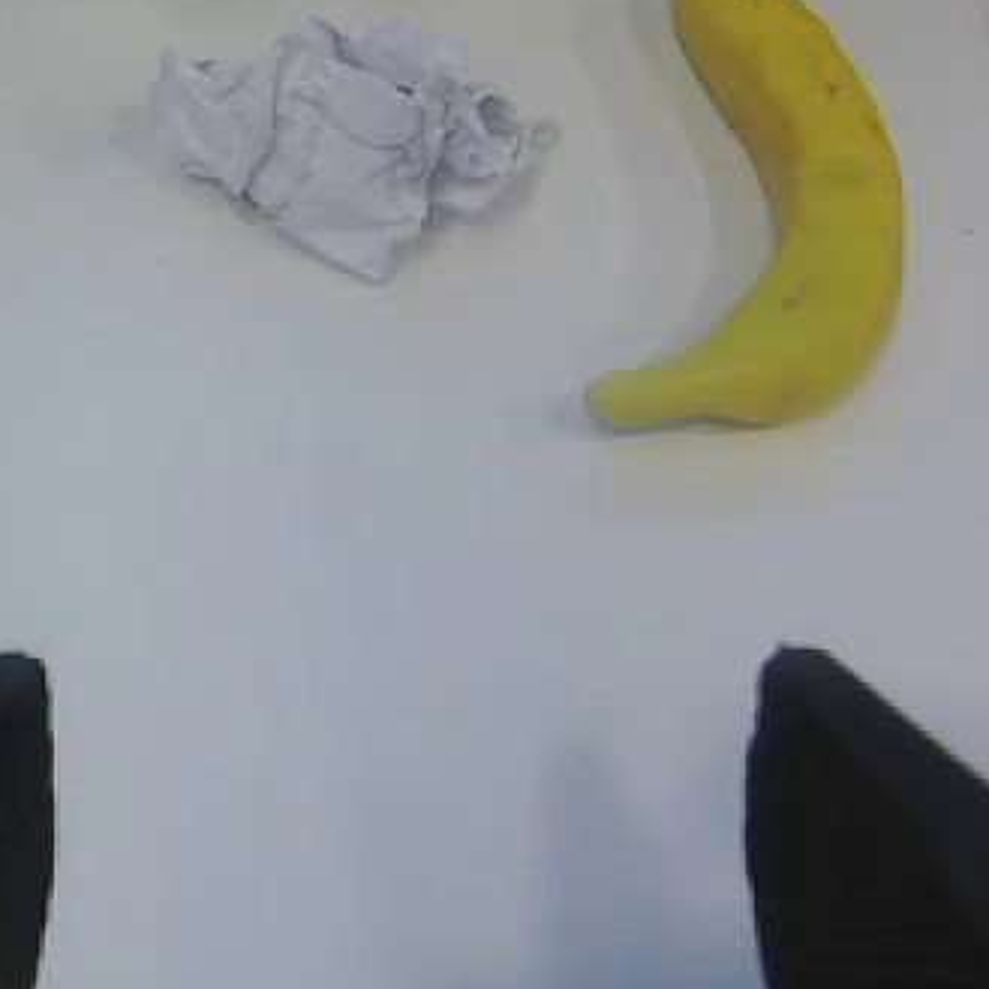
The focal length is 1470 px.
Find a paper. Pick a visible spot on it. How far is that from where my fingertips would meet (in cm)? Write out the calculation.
Where the fingertips would meet: pixel (403, 756), depth ≈ 12.0 cm
Paper: pixel (356, 133), depth ≈ 42.9 cm
Ahead = object depth - fingertip depth = 42.9 - 12.0 = 30.9 cm
Right of the fingertips ≈ -0.8 cm
Down from the fingertips ≈ -10.0 cm
Straight-line distance = √(ahead² + right² + down²) = √(30.9² + (-0.8)² + (-10.0)²) = 32.5 cm
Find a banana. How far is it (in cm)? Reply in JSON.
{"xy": [804, 335], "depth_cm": 38.7}
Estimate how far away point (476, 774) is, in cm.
35.0
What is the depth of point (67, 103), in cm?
47.7
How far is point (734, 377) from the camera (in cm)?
38.5
